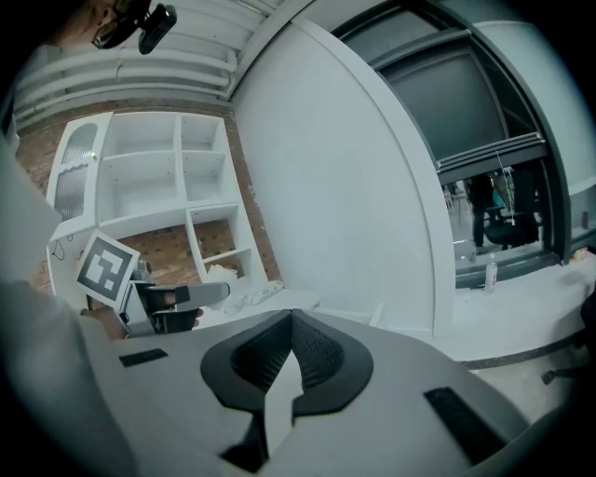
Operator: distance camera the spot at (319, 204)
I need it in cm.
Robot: 75.6 cm from the camera.
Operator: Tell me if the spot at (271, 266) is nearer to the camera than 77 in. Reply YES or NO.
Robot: YES
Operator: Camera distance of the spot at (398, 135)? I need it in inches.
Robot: Somewhere near 16.6 in.
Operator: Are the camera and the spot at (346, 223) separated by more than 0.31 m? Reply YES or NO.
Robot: YES
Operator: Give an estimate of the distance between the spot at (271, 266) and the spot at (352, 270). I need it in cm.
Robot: Roughly 64.2 cm.
